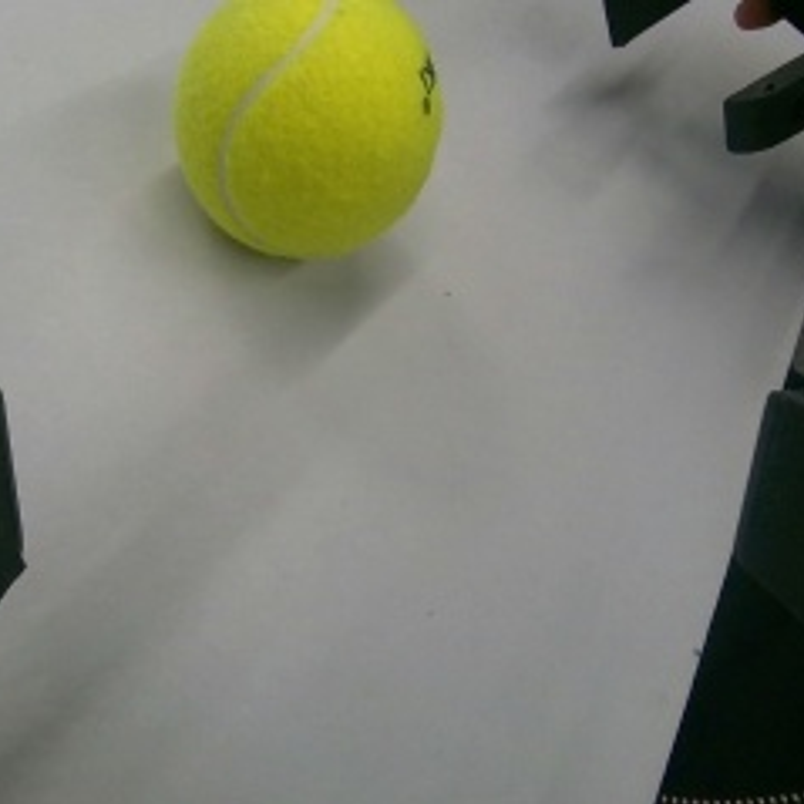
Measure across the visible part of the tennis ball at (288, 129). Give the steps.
Actual size ~ 6.0 cm
Endpoints: (176, 129), (439, 129)
Size in pixels = 439 - 176 = 263 px
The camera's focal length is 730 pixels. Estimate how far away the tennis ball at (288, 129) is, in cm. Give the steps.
Distance = focal length * actual size / size in pixels = 730 * 6.0 / 263 = 16.7 cm
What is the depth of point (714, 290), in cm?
27.4
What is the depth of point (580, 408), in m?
0.220
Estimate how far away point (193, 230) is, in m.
0.198
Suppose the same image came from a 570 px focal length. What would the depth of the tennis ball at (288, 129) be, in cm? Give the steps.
Distance = focal length * actual size / size in pixels = 570 * 6.0 / 263 = 13.0 cm
